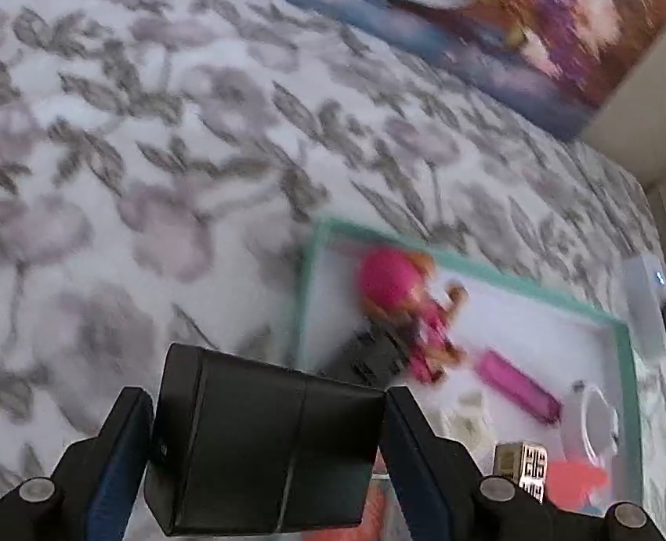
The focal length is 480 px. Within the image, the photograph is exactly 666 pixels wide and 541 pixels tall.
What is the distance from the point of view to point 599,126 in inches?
21.85

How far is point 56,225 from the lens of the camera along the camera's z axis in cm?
22.1

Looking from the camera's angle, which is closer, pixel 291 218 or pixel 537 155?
pixel 291 218

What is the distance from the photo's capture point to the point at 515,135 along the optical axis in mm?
454

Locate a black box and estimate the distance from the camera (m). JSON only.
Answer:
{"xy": [264, 441], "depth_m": 0.098}

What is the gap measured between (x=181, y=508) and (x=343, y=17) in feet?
1.427

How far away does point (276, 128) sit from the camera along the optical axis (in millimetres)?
313

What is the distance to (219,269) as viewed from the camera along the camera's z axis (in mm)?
253

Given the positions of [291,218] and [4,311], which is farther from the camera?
[291,218]

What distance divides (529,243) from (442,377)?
6.88 inches

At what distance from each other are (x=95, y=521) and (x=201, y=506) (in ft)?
0.086

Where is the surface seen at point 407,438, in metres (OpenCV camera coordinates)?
(0.017, 0.036, 0.100)

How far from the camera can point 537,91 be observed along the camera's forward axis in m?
0.457

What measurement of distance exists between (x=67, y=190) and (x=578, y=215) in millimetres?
453

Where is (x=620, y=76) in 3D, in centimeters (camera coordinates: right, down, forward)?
(32.1, -20.7, 42.7)

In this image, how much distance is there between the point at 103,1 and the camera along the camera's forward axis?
30.5cm

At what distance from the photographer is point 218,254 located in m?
0.256
